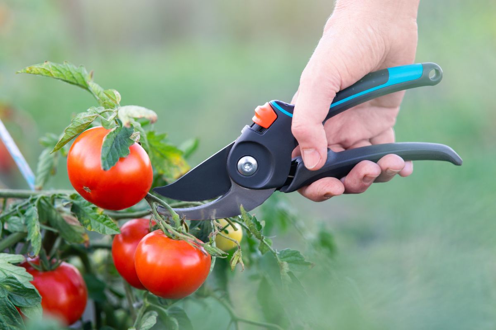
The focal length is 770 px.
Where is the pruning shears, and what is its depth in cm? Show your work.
Location: (277, 142)
Opposite edges: (161, 208), (441, 77)
Size in pixels = √((441 - 161)² + (208 - 77)²) = 309 px
True size ≈ 21.4 cm
Depth = focal length · true size / size in pixels = 770 · 21.4 / 309 = 53.3 cm
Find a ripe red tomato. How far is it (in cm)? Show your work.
Location: (109, 180)
Opposite edges: (69, 151), (146, 192)
Size in pixels = √((146 - 69)² + (192 - 151)²) = 87 px
True size ≈ 5.1 cm
Depth = focal length · true size / size in pixels = 770 · 5.1 / 87 = 45.1 cm
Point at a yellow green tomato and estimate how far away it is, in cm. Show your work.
Location: (229, 233)
Opposite edges: (222, 250), (234, 222)
Size in pixels = √((234 - 222)² + (250 - 222)²) = 30 px
True size ≈ 2.1 cm
Depth = focal length · true size / size in pixels = 770 · 2.1 / 30 = 53.9 cm
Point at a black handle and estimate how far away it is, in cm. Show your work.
Location: (367, 154)
Opposite edges: (289, 174), (450, 148)
Size in pixels = √((450 - 289)² + (174 - 148)²) = 163 px
True size ≈ 11.7 cm
Depth = focal length · true size / size in pixels = 770 · 11.7 / 163 = 55.3 cm
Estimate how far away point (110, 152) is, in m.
0.44
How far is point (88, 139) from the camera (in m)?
0.45
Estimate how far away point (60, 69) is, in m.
0.49
